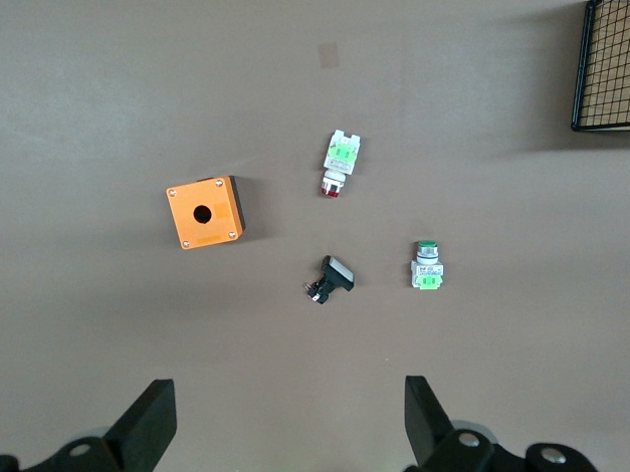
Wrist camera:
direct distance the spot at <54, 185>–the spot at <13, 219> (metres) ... 0.078
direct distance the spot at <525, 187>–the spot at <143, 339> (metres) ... 0.584
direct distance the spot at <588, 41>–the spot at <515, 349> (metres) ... 0.430
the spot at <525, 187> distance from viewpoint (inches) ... 20.8
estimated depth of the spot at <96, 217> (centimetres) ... 53.0
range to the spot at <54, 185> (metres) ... 0.521
